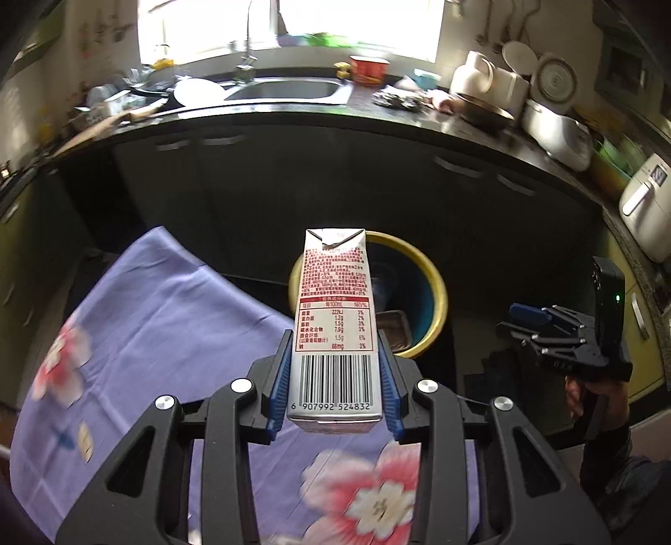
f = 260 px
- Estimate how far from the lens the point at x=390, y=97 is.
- 22.0 inches
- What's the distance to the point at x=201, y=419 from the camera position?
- 2.4 inches
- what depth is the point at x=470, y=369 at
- 37.1 inches
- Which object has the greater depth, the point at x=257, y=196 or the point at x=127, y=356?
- The point at x=257, y=196
